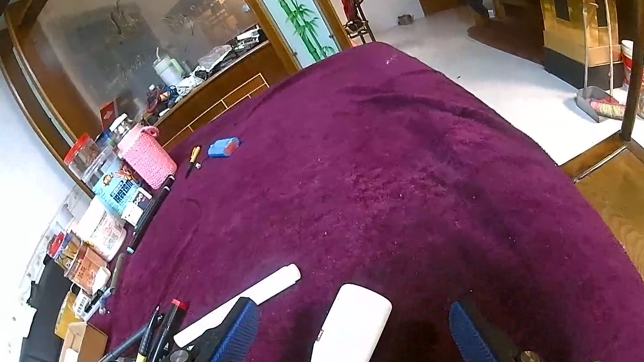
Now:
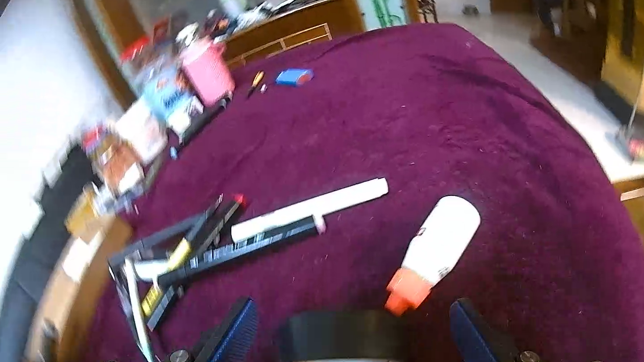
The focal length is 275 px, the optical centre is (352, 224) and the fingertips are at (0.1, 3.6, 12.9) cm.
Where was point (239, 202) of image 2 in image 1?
[177, 306]
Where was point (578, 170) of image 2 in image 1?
[522, 185]
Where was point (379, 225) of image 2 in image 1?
[297, 316]
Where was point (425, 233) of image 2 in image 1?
[324, 337]
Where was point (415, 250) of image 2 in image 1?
[317, 357]
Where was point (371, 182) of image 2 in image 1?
[282, 271]
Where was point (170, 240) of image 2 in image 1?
[134, 348]
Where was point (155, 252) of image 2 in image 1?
[124, 361]
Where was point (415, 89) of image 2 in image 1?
[334, 133]
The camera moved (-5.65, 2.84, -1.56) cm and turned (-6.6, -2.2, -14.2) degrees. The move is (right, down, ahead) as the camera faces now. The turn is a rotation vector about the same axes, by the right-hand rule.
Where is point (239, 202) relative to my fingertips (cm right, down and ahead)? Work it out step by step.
In image 1: (177, 306)
Lens distortion: too large to triangulate
Depth ≈ 22.5 cm
Right of the camera ≈ -9.9 cm
Down from the camera ≈ -1.9 cm
From the fingertips = (right, down, depth) − fingertips = (-9.9, -1.9, 22.5) − (0.1, 3.6, 12.9) = (-10.0, -5.5, 9.6) cm
Would the fingertips close on that exact spot? no
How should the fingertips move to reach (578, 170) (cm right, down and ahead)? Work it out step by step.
In image 1: (522, 185)
Lens distortion: too large to triangulate
Depth ≈ 15.2 cm
Right of the camera ≈ 17.0 cm
Down from the camera ≈ -4.1 cm
From the fingertips = (right, down, depth) − fingertips = (17.0, -4.1, 15.2) − (0.1, 3.6, 12.9) = (16.9, -7.7, 2.3) cm
Would the fingertips close on that exact spot? no
